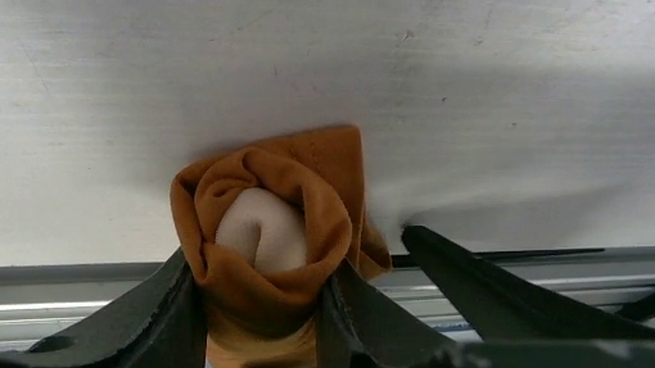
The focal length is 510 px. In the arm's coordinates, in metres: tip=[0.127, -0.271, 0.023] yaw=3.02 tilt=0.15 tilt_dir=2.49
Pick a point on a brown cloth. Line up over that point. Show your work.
Brown cloth: pixel (258, 314)
Going straight down, the gripper lands at: (266, 243)
Offset right in the image ≈ -0.003 m
Offset up in the image ≈ 0.018 m (measured parallel to the ground, though from here the point appears below the landing spot)
Image right, in the arm's axes = (cos(yaw), sin(yaw)) = (cos(3.02), sin(3.02)) = (-0.993, 0.121)
Image up, in the arm's axes = (-sin(yaw), cos(yaw)) = (-0.121, -0.993)
Move = offset right * image right + offset up * image up = -0.003 * (-0.993, 0.121) + 0.018 * (-0.121, -0.993) = (0.001, -0.018) m
Target = tip + move = (0.127, -0.271) + (0.001, -0.018) = (0.128, -0.289) m
Distance to move = sqrt(0.001^2 + (-0.018)^2) = 0.018 m
Lined up already (within 0.02 m)? 0.018 < 0.02, so yes
